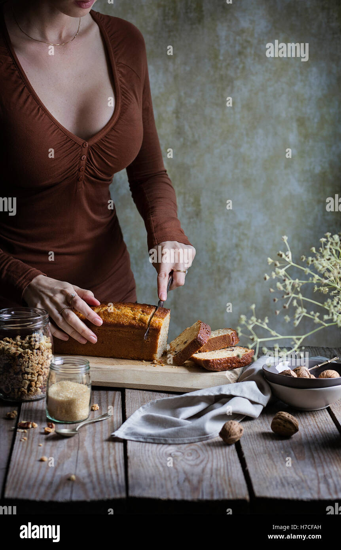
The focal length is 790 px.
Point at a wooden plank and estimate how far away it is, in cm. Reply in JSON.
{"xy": [155, 376], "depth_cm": 135.8}
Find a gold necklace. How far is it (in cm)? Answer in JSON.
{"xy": [43, 40], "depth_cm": 148.8}
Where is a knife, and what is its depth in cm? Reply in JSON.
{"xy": [159, 304], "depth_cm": 147.9}
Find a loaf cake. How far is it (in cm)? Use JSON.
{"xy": [122, 332], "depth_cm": 142.2}
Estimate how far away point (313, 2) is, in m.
1.942
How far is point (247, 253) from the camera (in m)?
2.081
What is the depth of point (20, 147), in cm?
143.7
